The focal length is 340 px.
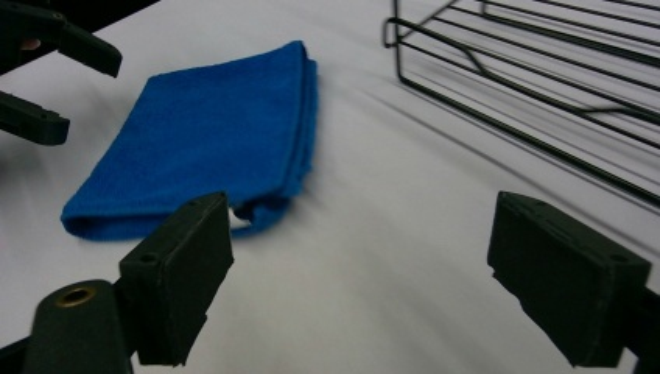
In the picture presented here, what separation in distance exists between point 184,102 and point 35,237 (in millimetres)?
139

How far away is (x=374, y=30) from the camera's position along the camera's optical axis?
30.6 cm

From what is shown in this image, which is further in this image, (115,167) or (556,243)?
(115,167)

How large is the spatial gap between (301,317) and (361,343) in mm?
32

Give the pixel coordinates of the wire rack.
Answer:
(545, 86)

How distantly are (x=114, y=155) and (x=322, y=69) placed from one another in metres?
0.175

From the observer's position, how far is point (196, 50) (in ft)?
1.128

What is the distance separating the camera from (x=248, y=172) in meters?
0.213

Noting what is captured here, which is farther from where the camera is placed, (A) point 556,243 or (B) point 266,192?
(B) point 266,192

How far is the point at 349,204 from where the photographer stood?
19.8 centimetres

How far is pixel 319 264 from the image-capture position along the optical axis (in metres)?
0.179

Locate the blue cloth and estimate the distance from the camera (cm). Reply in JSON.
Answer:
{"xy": [210, 133], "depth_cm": 24.4}

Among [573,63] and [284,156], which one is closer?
[284,156]

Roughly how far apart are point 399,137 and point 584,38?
163mm

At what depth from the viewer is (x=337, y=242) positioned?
0.608ft

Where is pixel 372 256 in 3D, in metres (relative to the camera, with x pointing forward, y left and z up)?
(0.177, -0.023, -0.036)

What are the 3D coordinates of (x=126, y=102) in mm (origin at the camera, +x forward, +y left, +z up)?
(309, 186, 78)

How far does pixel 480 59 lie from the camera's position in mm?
254

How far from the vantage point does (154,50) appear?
36.0 centimetres
